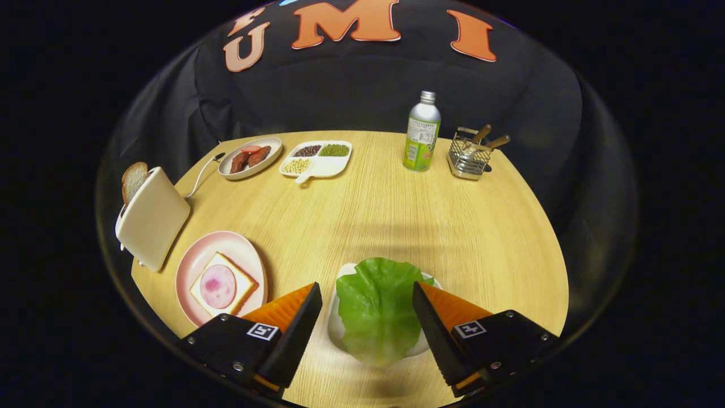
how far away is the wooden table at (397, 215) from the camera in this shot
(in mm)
~303mm.

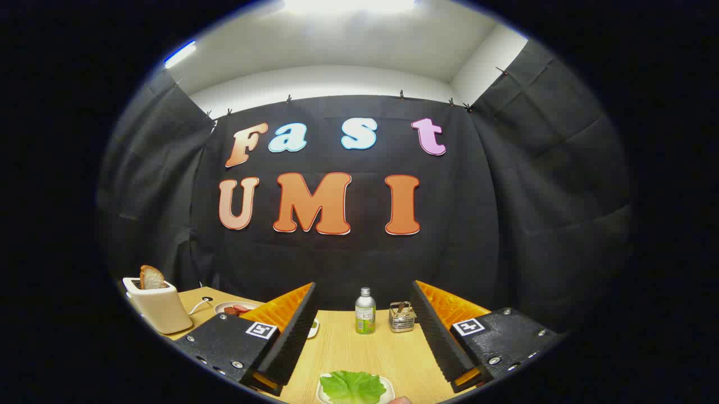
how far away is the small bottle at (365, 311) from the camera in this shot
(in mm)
~425mm.

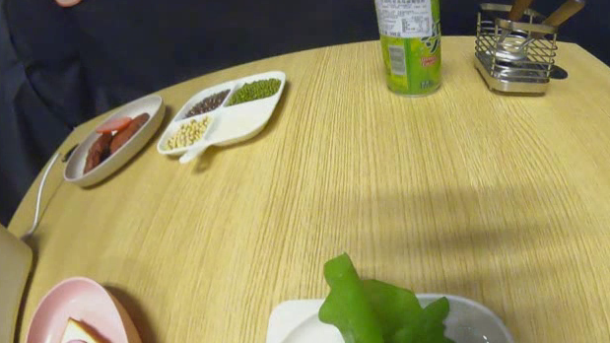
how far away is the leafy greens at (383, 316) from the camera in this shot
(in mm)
~140mm.

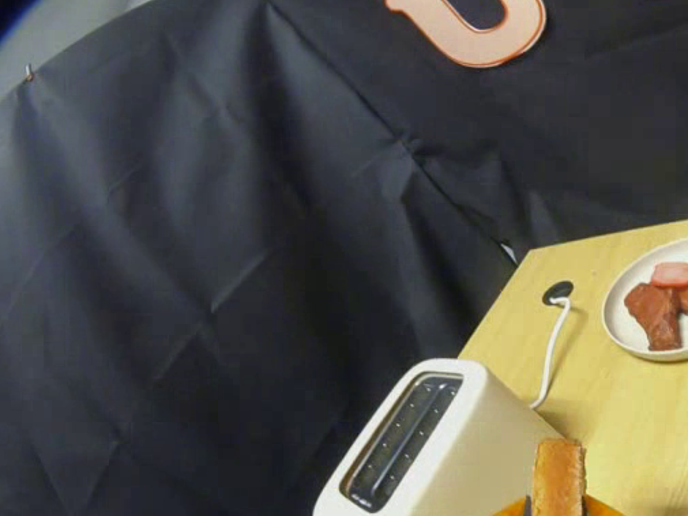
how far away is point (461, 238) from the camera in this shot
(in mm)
~1062mm.

